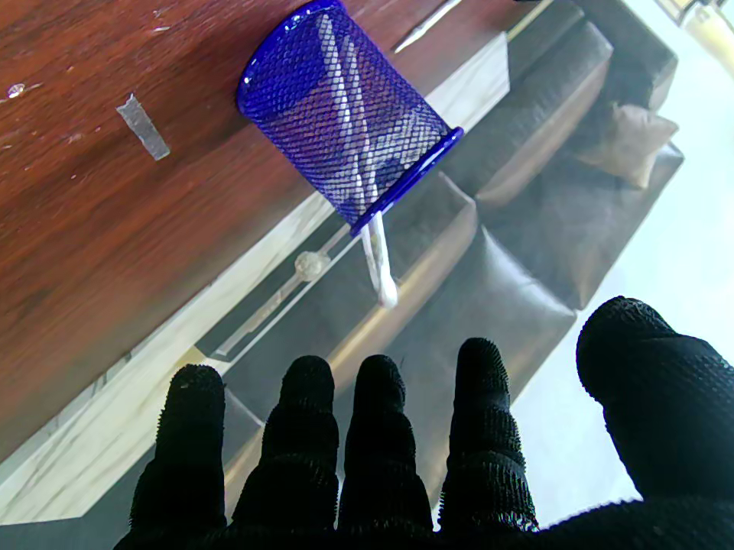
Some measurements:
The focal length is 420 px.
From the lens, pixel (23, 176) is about 16cm away.
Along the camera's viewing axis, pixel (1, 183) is 15cm out.
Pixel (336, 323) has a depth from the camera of 50cm.
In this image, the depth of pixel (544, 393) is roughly 52cm.
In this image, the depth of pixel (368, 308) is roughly 51cm.
